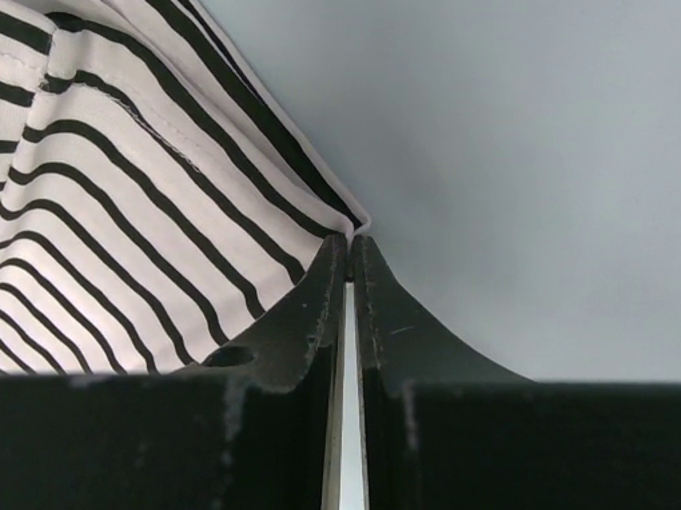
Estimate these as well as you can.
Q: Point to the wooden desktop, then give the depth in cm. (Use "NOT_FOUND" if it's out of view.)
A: NOT_FOUND
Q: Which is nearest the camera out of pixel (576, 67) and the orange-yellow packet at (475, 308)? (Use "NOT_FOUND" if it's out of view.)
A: NOT_FOUND
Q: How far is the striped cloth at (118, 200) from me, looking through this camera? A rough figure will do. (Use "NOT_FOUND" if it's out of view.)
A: about 19 cm
